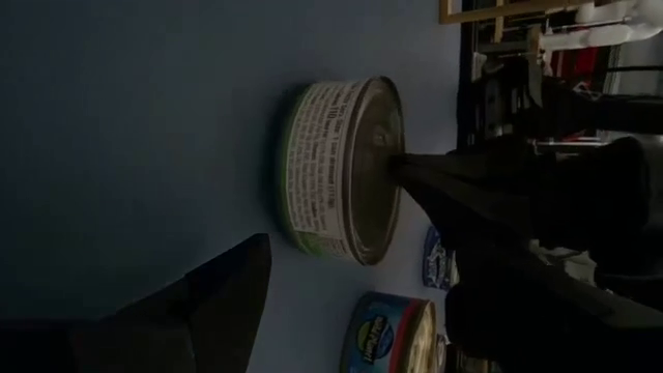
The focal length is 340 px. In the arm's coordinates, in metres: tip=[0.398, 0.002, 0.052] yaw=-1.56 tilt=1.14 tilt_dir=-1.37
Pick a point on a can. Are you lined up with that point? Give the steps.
Can: at (339, 192)
Spot straight below the gripper: (238, 228)
Gap right in the picture ≈ 0.021 m
Gap up in the picture ≈ 0.014 m
Picture right, in the arm's axes = (cos(yaw), sin(yaw)) = (cos(-1.56), sin(-1.56)) = (0.011, -1.000)
Picture up, in the arm's axes = (-sin(yaw), cos(yaw)) = (1.000, 0.011)
Move = gap right × picture right + gap up × picture up = 0.021 × (0.011, -1.000) + 0.014 × (1.000, 0.011) = (0.014, -0.021) m
Target = tip + move = (0.398, 0.002) + (0.014, -0.021) = (0.412, -0.019) m
Length of the move = √(0.014² + (-0.021)²) = 0.025 m
Lined up (within 0.02 m)? 0.025 ≥ 0.02, so no
